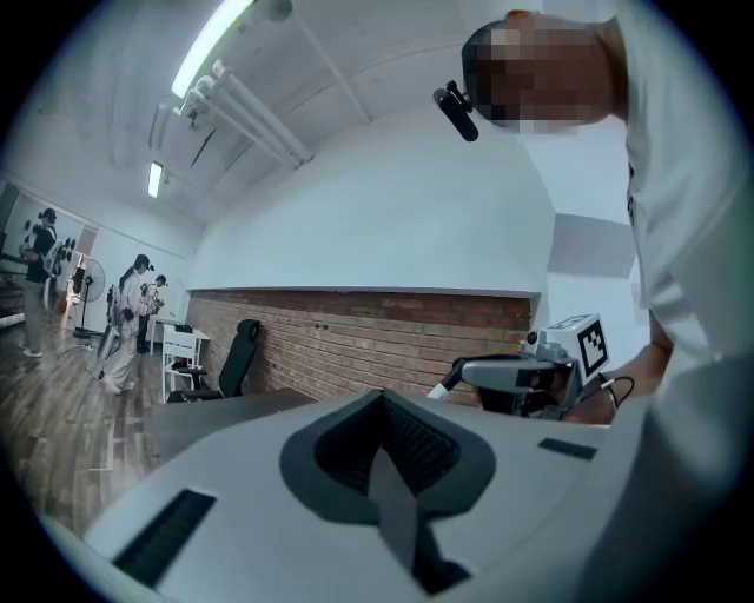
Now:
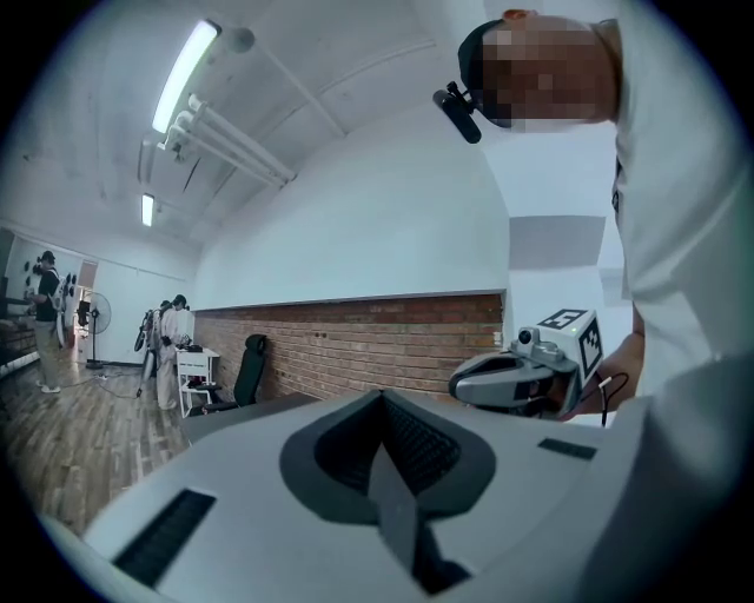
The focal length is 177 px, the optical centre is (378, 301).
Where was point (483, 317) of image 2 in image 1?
[510, 323]
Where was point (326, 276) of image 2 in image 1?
[337, 260]
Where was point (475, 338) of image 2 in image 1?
[499, 346]
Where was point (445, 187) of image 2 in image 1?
[479, 180]
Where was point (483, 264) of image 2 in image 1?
[518, 263]
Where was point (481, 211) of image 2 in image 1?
[516, 208]
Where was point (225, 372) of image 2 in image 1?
[213, 357]
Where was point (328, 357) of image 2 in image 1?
[327, 352]
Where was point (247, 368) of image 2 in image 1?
[236, 354]
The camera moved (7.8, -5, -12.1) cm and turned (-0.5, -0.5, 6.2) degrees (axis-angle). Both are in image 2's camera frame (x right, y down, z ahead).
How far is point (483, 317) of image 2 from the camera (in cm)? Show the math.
Match in image 1: (510, 323)
Lens distortion: too large to triangulate
Depth: about 79.1 cm
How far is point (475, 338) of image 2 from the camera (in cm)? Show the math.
Match in image 1: (499, 346)
Lens distortion: too large to triangulate
Depth: about 79.4 cm
